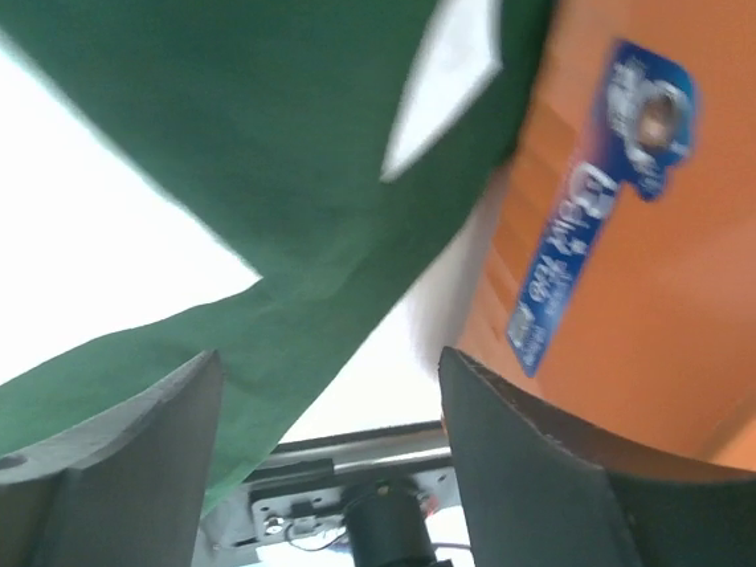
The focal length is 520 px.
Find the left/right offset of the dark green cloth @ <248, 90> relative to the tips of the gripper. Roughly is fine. left 3 cm
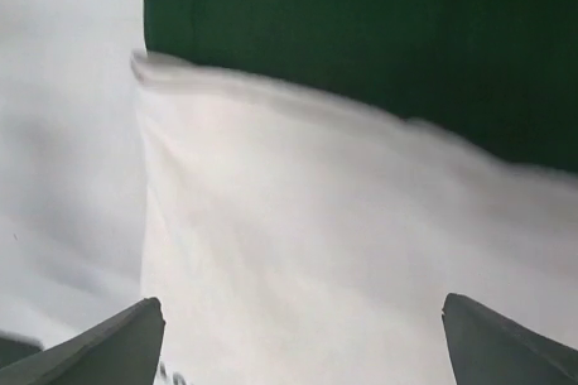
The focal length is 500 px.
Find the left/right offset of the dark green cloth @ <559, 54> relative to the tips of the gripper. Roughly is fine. right 10 cm
